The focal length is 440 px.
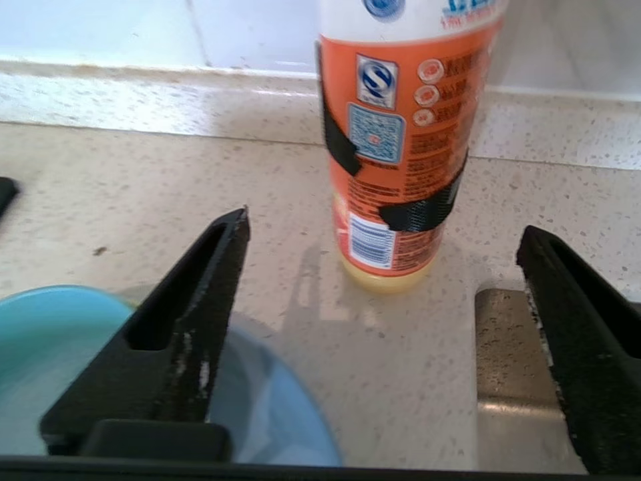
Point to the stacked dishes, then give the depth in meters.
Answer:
[15, 361], 0.176 meters

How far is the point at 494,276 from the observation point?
8.97 inches

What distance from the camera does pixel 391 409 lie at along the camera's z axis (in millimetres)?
191

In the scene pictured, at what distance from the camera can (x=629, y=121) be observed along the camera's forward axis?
0.820 feet

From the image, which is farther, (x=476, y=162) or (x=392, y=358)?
(x=476, y=162)

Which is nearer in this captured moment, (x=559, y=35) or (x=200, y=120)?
(x=559, y=35)

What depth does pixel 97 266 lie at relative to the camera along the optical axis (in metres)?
0.251

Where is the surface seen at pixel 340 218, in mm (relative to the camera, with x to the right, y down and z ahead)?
(9, -10, 192)

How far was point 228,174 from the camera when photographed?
0.930ft

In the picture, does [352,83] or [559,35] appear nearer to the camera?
[352,83]

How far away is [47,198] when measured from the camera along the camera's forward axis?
0.926 ft

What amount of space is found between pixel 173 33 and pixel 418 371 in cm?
23.7

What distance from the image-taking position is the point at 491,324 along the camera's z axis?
0.214 m

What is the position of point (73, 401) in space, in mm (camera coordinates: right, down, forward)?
(-40, 26, 72)

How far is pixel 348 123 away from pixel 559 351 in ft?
0.297

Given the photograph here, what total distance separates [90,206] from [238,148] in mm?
99

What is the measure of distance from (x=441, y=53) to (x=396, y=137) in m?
0.029

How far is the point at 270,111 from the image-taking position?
0.919ft
